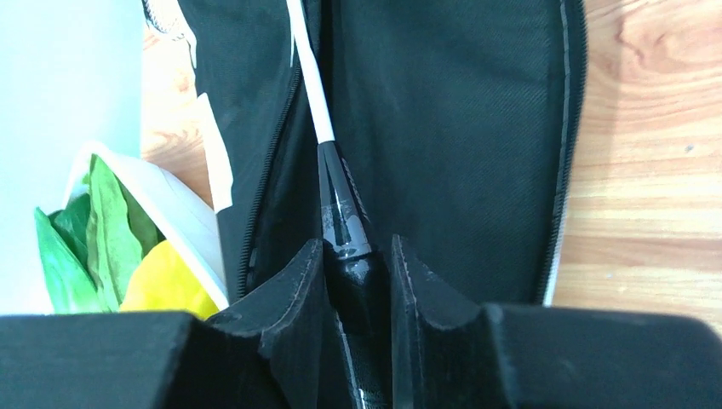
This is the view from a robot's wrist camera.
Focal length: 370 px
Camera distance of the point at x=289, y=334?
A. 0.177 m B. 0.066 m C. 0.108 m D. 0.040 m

B

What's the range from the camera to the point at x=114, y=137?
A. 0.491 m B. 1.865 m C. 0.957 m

A

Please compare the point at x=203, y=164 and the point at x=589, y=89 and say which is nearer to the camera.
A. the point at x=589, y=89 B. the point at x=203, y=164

A

